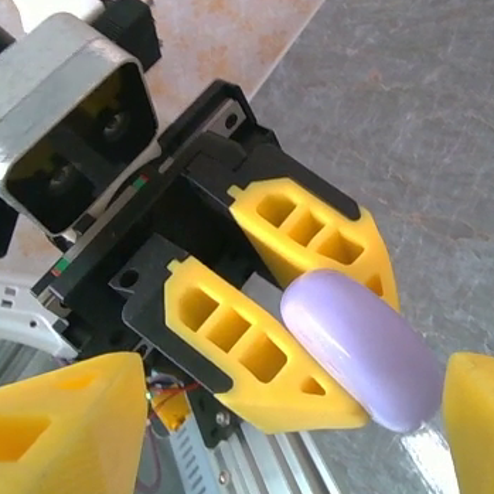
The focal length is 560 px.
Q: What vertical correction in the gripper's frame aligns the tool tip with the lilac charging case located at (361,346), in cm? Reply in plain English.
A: In gripper coordinates, the vertical correction needed to align with the lilac charging case located at (361,346) is 3 centimetres down.
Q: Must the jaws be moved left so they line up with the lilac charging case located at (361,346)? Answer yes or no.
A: No.
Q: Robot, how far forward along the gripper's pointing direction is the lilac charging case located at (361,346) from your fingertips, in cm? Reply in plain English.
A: The gripper's remaining advance to be level with the lilac charging case located at (361,346) is 3 centimetres.
